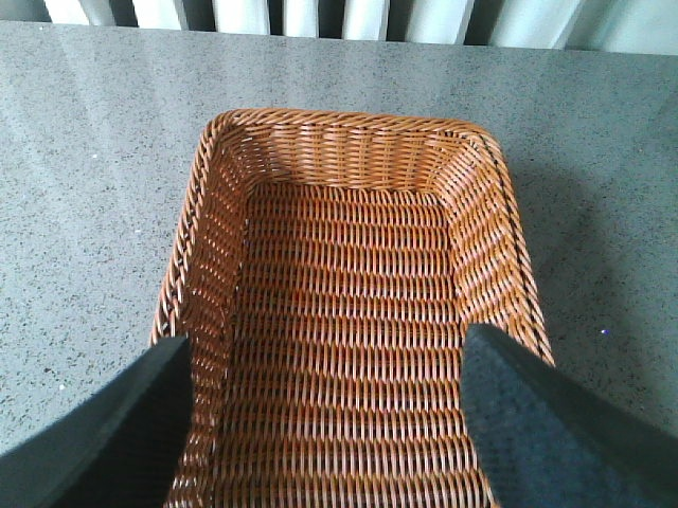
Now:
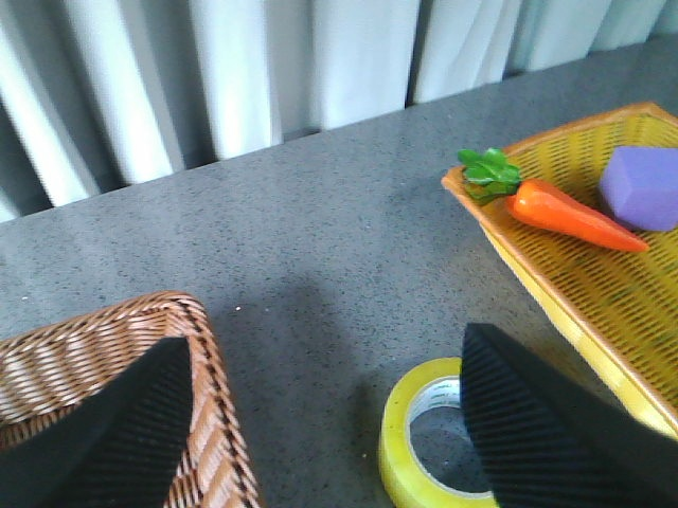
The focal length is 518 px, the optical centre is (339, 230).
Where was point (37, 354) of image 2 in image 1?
[351, 133]
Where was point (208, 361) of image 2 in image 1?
[502, 188]
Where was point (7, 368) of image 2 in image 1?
[325, 136]
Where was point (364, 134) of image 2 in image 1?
[652, 69]
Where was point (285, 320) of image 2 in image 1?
[543, 198]
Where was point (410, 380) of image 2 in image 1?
out of view
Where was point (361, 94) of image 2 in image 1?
[667, 27]
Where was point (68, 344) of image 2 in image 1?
[375, 136]
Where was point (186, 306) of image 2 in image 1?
[486, 141]
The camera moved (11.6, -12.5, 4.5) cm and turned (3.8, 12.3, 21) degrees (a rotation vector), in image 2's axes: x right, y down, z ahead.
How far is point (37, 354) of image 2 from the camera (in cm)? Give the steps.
In image 1: (351, 133)
Lens distortion: small
Corrected for the turn = (351, 133) rotated by (-3.8, -12.3, -21) degrees = (211, 188)
Parallax in x = 211 − 37 = 174 px
Pixels from centre = 211 − 339 = -128 px
Depth = (focal length × move right − pixels from centre × move ahead) ÷ parallax = (518 × 11.6 − (-128) × 4.5) ÷ 174 = (6008.8 − (-576)) ÷ 174 = 6584.8 ÷ 174 = 37.8 cm
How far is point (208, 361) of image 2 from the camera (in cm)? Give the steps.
In image 1: (502, 188)
Lens distortion: small
Corrected for the turn = (502, 188) rotated by (-3.8, -12.3, -21) degrees = (369, 189)
Parallax in y = 189 − 361 = -172 px
Pixels from centre = 189 − 230 = -41 px
Depth = (focal length × move down − pixels from centre × move ahead) ÷ parallax = (518 × (-12.5) − (-41) × 4.5) ÷ (-172) = (-6475 − (-184.5)) ÷ (-172) = -6290.5 ÷ (-172) = 36.6 cm
